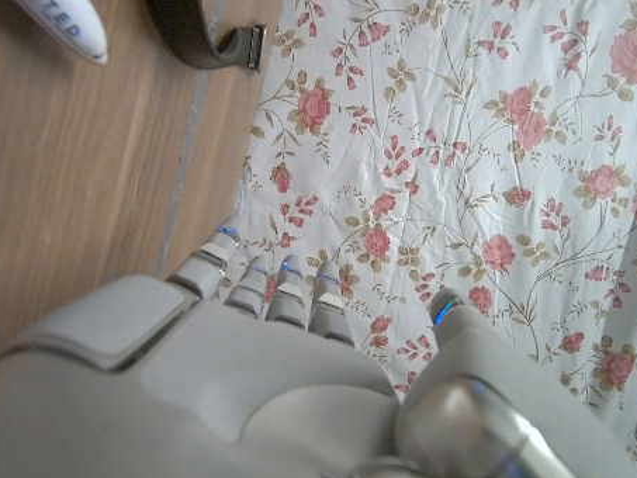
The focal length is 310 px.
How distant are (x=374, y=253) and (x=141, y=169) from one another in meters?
0.44

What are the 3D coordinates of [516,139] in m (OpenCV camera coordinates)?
(0.353, -0.163, 0.586)

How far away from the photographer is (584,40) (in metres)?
0.58

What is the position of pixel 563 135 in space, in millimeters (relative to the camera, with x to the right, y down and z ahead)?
(436, -170, 590)

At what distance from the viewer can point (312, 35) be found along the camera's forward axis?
21.43 inches

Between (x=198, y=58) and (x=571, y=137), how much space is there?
2.152 feet

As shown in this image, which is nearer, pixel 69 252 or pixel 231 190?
pixel 69 252

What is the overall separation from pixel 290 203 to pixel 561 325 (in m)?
0.56

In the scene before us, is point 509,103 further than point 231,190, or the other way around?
point 509,103

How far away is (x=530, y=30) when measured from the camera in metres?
0.57

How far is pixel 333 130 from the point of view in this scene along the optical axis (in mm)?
556

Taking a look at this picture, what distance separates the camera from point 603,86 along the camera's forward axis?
58.8cm

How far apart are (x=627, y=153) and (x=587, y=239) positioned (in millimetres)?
155

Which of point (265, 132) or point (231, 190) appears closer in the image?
point (231, 190)

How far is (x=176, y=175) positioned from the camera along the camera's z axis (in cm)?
26.3

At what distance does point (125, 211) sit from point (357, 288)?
1.442 feet

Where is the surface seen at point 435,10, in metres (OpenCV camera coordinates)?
(0.197, -0.359, 0.560)

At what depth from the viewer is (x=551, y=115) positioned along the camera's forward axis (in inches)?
23.10

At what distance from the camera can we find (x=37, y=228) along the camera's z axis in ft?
0.42

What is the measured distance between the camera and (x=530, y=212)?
0.60 metres

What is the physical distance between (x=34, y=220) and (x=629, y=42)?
85.8cm

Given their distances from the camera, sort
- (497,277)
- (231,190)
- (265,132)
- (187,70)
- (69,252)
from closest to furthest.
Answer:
(69,252) → (187,70) → (231,190) → (265,132) → (497,277)

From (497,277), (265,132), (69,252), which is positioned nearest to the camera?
(69,252)
